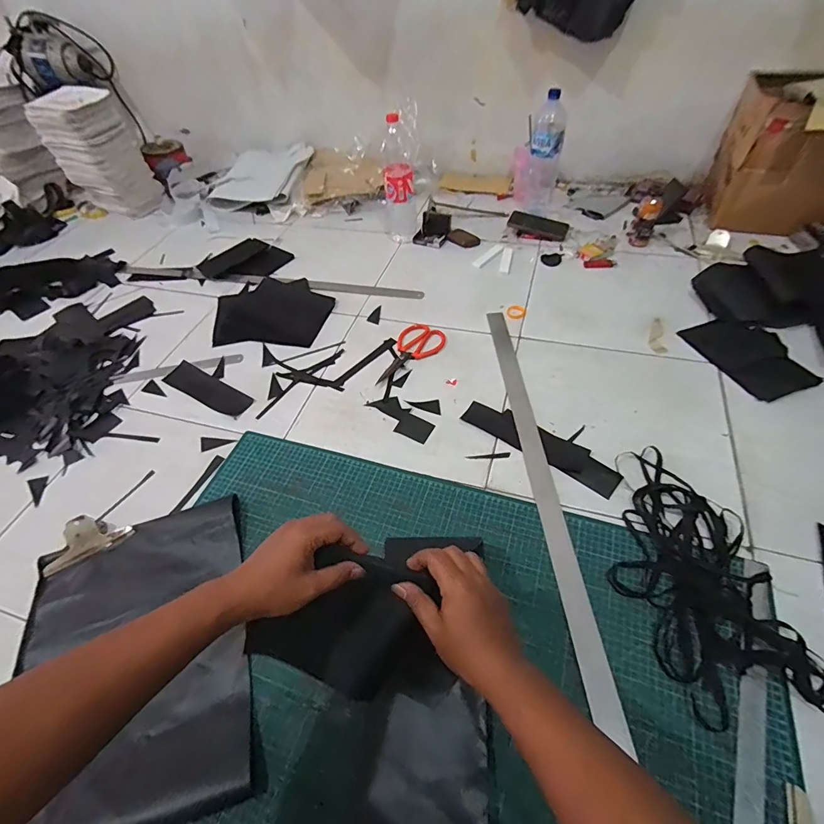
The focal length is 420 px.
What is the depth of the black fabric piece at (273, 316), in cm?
109.8
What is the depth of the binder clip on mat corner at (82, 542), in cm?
70.6
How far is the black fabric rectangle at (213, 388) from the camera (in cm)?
93.7
